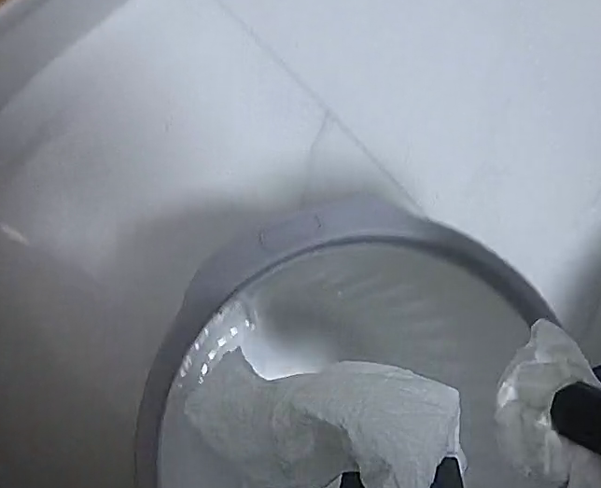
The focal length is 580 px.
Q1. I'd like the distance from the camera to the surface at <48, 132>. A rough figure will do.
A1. 0.43 m from the camera.

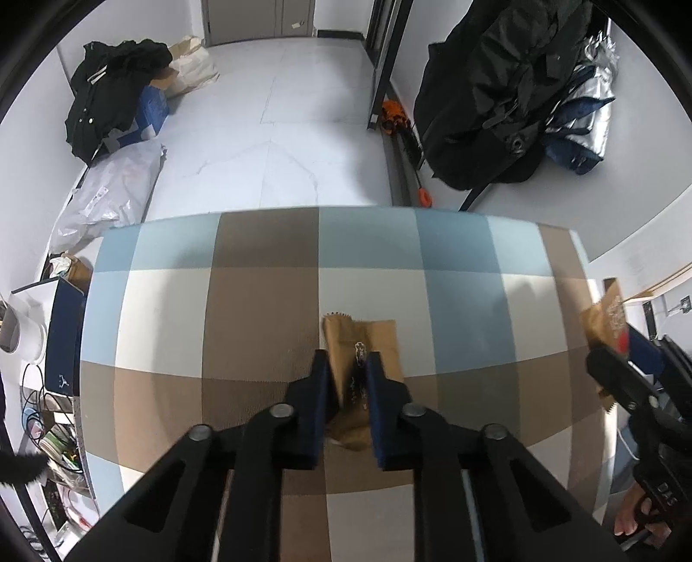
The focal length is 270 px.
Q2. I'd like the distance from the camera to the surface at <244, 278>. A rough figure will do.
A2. 0.14 m from the camera.

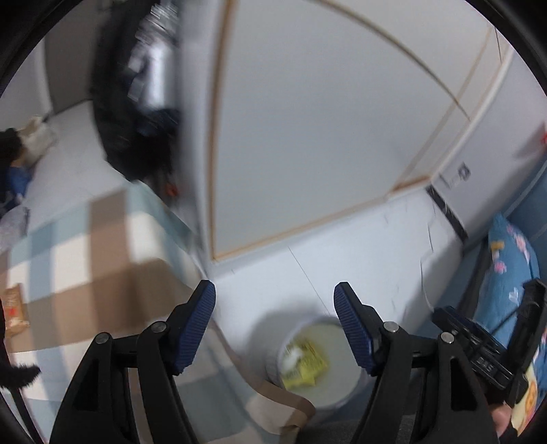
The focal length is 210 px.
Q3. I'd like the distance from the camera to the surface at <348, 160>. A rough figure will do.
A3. 0.44 m from the camera.

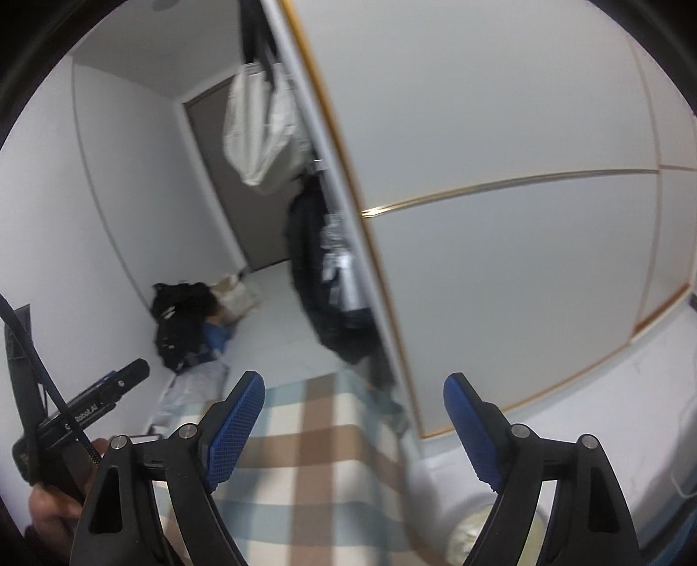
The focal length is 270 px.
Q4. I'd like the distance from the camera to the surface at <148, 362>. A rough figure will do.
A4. 1.11 m from the camera.

